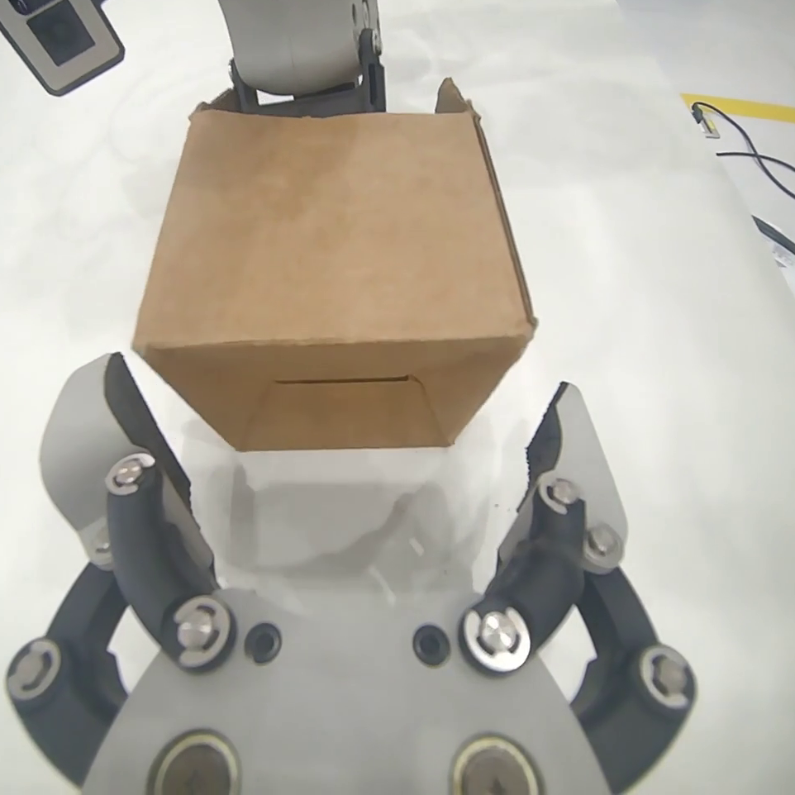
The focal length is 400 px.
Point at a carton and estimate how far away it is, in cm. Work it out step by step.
Position in the image: (334, 253)
Endpoints: (148, 281), (518, 259)
Apparent size = √((518 - 148)² + (281 - 259)²) = 371 px
Physical size ≈ 8.4 cm
Distance = focal length × physical size / apparent size = 400 × 8.4 / 371 = 9.1 cm
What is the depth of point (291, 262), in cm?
9.1
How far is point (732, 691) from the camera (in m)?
0.11
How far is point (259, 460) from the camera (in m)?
0.15
